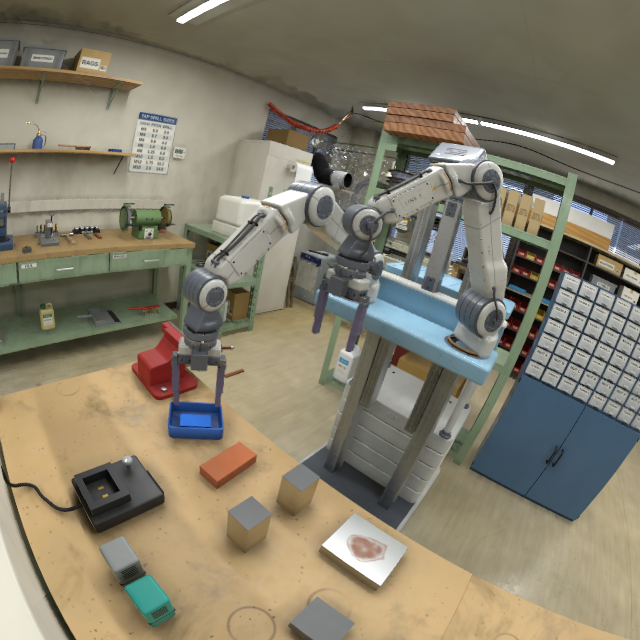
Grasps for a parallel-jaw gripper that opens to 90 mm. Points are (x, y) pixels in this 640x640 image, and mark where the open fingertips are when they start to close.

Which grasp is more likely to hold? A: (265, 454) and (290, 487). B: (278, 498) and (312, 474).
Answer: B

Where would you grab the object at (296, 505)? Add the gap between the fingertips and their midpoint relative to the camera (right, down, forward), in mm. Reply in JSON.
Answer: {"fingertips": [[279, 474], [317, 502]], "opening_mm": 88, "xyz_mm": [-39, 296, 534]}

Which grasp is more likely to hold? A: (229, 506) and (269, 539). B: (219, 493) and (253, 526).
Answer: A

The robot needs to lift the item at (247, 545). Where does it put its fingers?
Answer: [[228, 505], [268, 540]]

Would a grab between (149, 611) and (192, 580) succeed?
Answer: No

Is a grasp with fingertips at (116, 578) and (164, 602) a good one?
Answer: No

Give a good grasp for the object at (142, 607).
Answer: [[125, 614], [172, 584]]

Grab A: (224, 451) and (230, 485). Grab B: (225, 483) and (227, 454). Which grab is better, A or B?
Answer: A

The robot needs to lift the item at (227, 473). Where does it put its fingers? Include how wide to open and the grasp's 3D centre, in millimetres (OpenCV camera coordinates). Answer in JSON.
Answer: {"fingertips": [[213, 454], [247, 478]], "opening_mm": 89, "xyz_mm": [-177, 287, 594]}

